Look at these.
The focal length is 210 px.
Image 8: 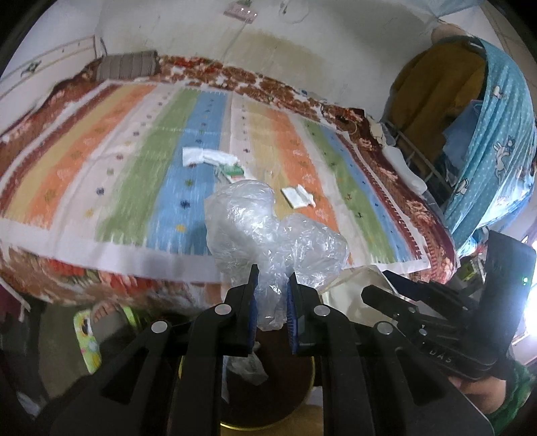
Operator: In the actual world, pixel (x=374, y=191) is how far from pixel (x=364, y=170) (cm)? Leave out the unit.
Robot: 15.0
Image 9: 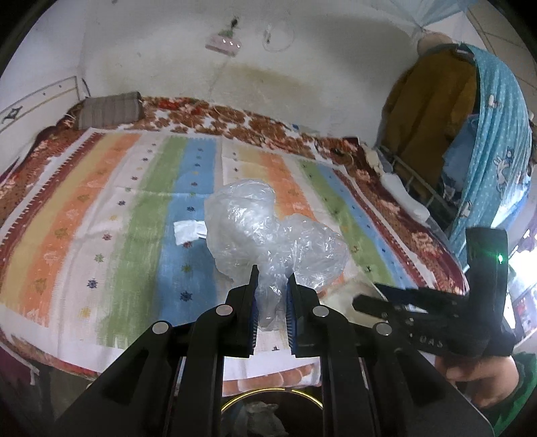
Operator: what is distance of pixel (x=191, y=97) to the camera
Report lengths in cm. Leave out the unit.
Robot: 97.7
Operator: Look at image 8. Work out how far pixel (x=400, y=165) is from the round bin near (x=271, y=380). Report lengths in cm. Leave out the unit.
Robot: 124.5
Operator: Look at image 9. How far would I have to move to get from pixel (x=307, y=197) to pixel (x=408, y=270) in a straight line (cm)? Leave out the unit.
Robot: 45.5
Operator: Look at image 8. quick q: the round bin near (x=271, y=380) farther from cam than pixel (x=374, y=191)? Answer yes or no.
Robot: No.
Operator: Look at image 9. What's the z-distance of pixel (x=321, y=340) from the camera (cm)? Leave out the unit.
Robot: 6.6
